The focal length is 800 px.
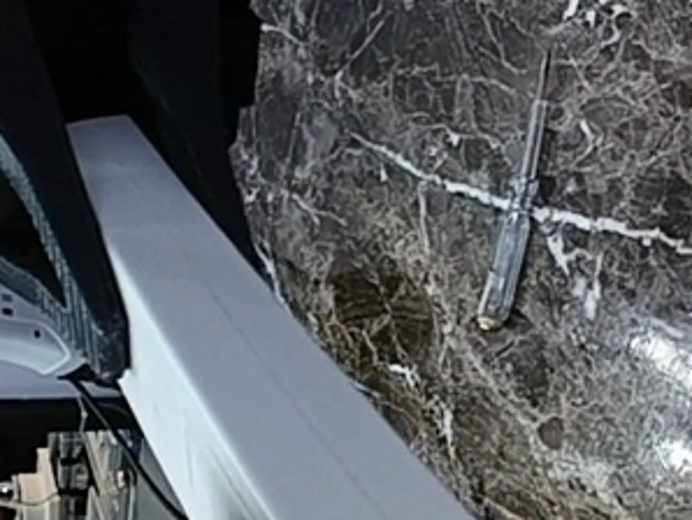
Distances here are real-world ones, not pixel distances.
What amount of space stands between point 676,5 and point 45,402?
80.6 centimetres

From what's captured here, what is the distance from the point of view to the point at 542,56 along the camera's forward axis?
35.0 centimetres

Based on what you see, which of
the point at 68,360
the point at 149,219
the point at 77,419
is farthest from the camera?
the point at 77,419

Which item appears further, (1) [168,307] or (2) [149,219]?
(2) [149,219]

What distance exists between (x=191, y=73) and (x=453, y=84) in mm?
277

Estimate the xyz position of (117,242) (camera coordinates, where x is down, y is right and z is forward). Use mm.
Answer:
(-2, -36, 124)

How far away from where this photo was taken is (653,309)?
29.8 centimetres

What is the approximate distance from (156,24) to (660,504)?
0.26 metres

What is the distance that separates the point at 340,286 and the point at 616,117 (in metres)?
0.25

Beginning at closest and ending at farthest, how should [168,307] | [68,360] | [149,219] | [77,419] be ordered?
[168,307]
[149,219]
[68,360]
[77,419]

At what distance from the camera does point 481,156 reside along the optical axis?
0.39m

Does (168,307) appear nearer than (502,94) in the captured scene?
Yes

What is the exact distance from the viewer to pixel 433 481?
8.6 centimetres

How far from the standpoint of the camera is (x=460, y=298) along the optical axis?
0.41 metres

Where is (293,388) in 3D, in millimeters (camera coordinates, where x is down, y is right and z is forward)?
(16, -6, 98)

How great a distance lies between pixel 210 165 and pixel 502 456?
0.912 feet

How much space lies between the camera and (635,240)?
0.31 meters

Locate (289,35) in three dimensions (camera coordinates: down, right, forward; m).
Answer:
(-0.170, -0.044, 0.589)

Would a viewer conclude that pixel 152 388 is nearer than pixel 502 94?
Yes

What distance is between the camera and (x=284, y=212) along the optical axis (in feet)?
1.95

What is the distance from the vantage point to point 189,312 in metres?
0.11

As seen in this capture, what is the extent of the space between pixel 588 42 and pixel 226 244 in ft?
0.82

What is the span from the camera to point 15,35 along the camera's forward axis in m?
0.14
